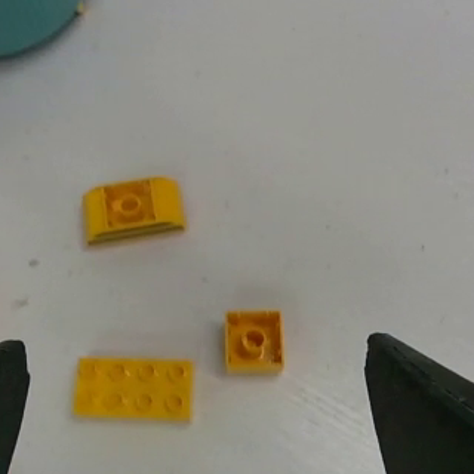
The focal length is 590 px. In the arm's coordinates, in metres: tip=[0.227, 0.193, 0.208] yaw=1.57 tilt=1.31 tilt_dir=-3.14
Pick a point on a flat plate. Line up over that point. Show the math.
Flat plate: at (134, 388)
Going straight down, the gripper lands at: (217, 455)
Gap right in the picture ~ -0.044 m
Gap up in the picture ~ 0.033 m
Picture right, in the arm's axes = (cos(yaw), sin(yaw)) = (cos(1.57), sin(1.57)) = (0.001, 1.000)
Picture up, in the arm's axes = (-sin(yaw), cos(yaw)) = (-1.000, 0.001)
Move = gap right * picture right + gap up * picture up = -0.044 * (0.001, 1.000) + 0.033 * (-1.000, 0.001) = (-0.033, -0.044) m
Target = tip + move = (0.227, 0.193) + (-0.033, -0.044) = (0.194, 0.149) m
Distance to move = sqrt((-0.033)**2 + (-0.044)**2) = 0.055 m
Lined up before moving (within 0.02 m)? 0.055 >= 0.02, so no
